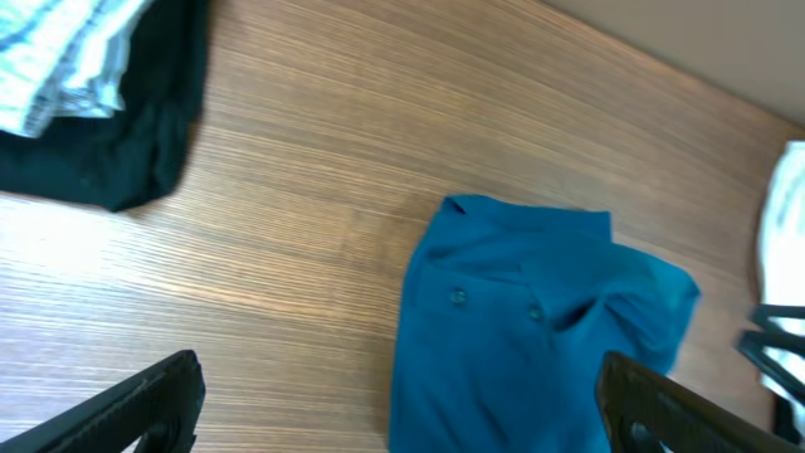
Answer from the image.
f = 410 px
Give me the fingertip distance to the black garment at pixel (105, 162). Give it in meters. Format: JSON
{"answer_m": 0.278}
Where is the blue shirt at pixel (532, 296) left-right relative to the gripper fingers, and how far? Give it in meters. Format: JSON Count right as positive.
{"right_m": 0.123}
